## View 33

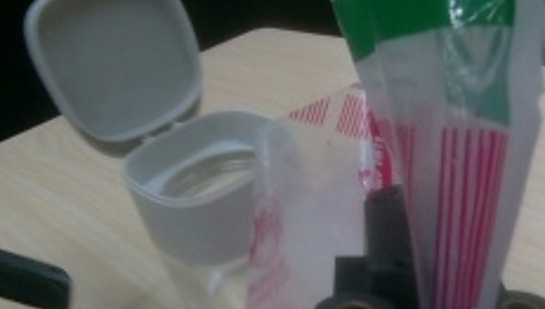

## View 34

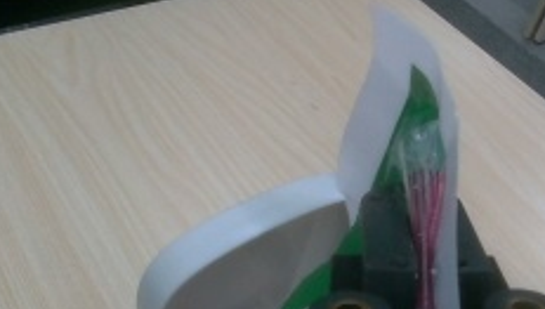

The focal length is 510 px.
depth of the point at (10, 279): 31.3cm.
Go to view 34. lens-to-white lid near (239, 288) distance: 14.3cm.
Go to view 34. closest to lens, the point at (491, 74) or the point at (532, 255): The point at (532, 255).
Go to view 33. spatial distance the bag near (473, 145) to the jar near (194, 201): 17.6cm.
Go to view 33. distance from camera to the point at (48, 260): 40.3cm.
